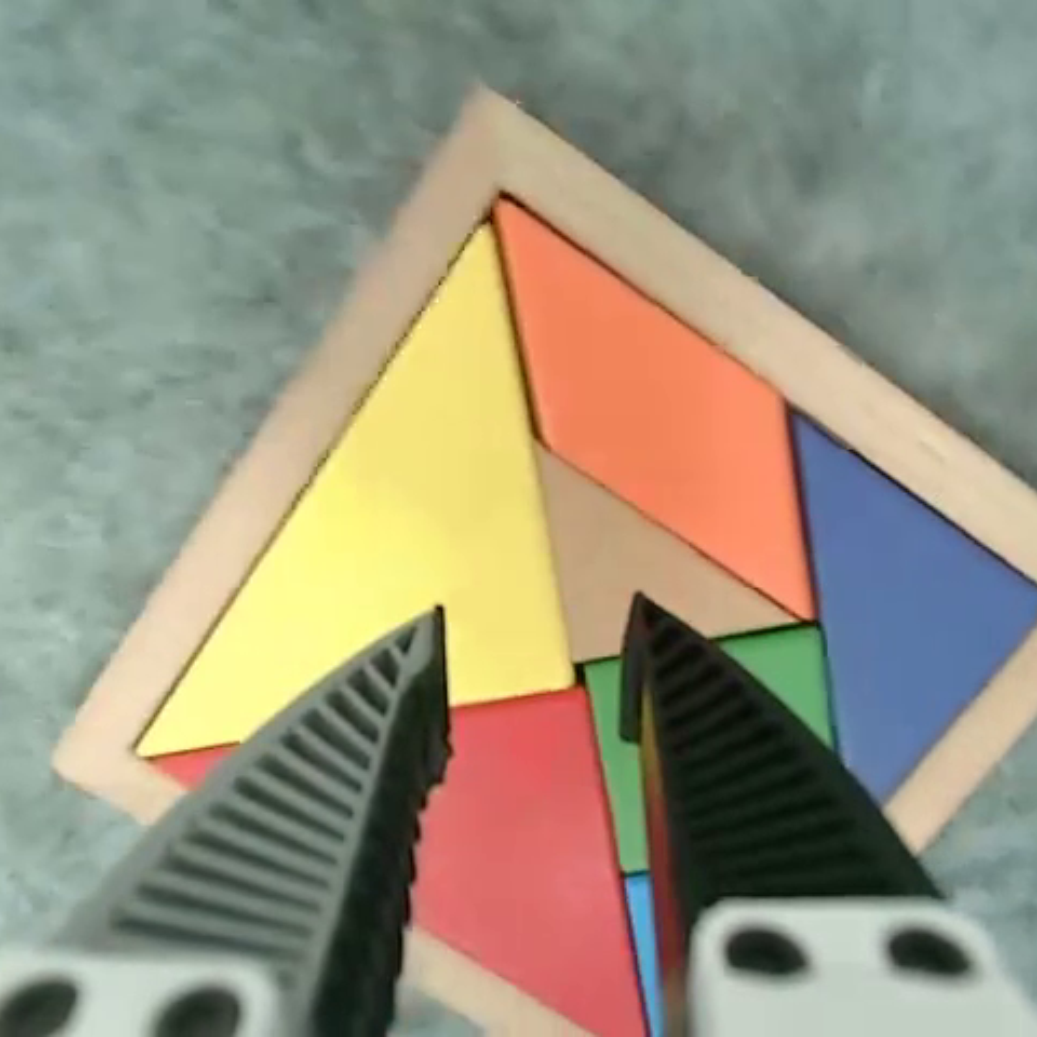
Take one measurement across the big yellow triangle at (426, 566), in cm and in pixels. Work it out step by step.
Physical span ≈ 4.6 cm
Edge pixels: (307, 487), (572, 662)
Apparent span = √((572 − 307)² + (662 − 487)²) = 318 px
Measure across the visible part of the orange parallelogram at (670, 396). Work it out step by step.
Physical span ≈ 2.4 cm
Edge pixels: (607, 486), (708, 343)
Apparent span = √((708 − 607)² + (486 − 343)²) = 175 px
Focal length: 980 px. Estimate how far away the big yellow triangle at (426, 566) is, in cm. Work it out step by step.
Depth = focal length × physical span / apparent span = 980 × 4.6 / 318 = 14.2 cm
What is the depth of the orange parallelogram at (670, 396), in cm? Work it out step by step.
Depth = focal length × physical span / apparent span = 980 × 2.4 / 175 = 13.4 cm
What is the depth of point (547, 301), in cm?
13.3
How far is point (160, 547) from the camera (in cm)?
14.6
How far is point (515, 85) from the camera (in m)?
0.13
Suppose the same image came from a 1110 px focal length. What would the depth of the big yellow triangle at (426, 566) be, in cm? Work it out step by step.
Depth = focal length × physical span / apparent span = 1110 × 4.6 / 318 = 16.1 cm
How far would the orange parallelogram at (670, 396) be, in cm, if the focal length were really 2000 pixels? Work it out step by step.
Depth = focal length × physical span / apparent span = 2000 × 2.4 / 175 = 27.4 cm
